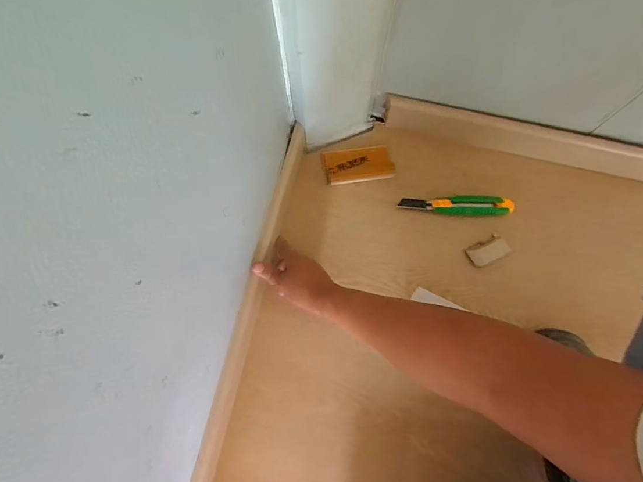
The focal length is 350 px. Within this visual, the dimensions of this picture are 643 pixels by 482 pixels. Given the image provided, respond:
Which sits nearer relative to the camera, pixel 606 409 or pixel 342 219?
pixel 606 409

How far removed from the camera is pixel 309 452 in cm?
53.5

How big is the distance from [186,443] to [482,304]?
500mm

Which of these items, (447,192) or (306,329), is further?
(447,192)

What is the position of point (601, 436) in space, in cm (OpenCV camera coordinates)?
(17.0, 11.9, 20.6)

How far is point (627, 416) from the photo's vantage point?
0.20 metres

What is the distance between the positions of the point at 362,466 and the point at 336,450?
46mm

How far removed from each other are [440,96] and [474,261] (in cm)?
36.2

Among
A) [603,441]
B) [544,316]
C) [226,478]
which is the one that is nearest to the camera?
[603,441]

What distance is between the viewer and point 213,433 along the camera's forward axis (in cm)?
49.5

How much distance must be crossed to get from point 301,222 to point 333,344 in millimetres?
219

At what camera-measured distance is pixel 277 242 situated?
59.0 cm

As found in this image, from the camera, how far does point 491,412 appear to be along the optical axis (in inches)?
11.82

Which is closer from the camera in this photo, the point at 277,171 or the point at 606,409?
the point at 606,409

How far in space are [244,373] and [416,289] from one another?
0.32 m

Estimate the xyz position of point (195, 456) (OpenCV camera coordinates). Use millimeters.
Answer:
(-168, 287, 452)

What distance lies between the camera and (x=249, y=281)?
1.737 feet

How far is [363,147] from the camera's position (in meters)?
0.66

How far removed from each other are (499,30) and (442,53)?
10.3 cm

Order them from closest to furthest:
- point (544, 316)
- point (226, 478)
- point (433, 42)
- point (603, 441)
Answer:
1. point (603, 441)
2. point (226, 478)
3. point (544, 316)
4. point (433, 42)

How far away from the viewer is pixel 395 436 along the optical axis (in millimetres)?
540

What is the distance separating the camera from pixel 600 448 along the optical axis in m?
0.21

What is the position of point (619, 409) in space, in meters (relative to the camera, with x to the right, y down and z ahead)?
(0.188, 0.106, 0.214)
